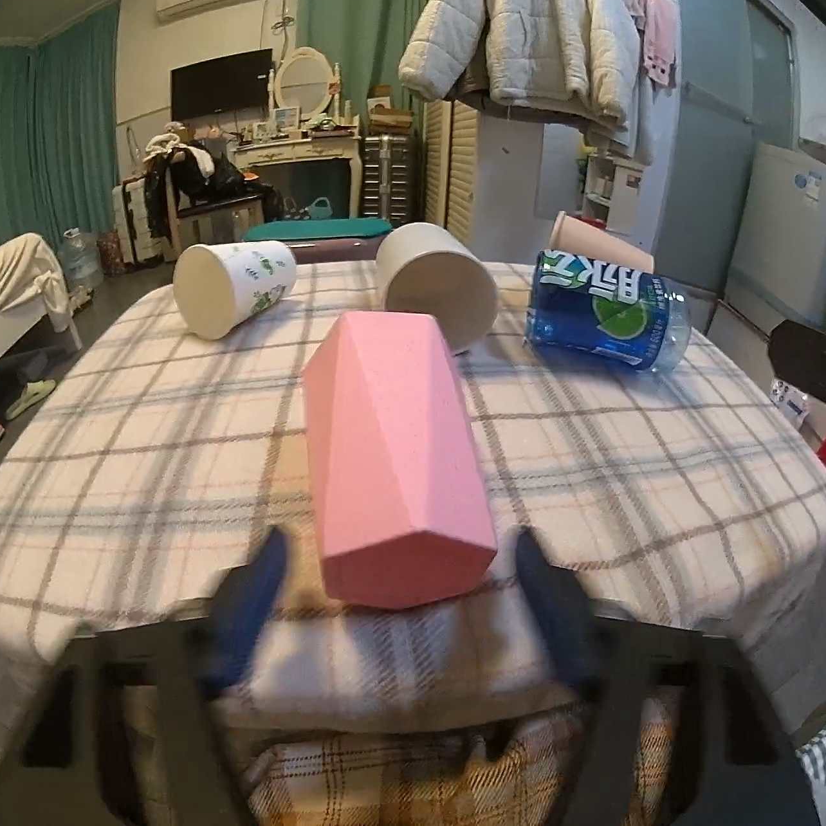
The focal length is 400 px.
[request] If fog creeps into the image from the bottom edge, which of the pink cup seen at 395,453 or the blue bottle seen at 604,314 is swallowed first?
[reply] The pink cup
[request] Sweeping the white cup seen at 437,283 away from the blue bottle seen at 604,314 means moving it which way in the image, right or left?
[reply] Left
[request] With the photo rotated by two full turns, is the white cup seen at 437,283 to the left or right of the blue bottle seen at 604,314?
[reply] Left
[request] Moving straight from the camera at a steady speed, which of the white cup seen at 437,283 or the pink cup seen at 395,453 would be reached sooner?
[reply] The pink cup
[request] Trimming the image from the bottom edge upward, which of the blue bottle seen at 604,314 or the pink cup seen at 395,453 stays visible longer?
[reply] The blue bottle
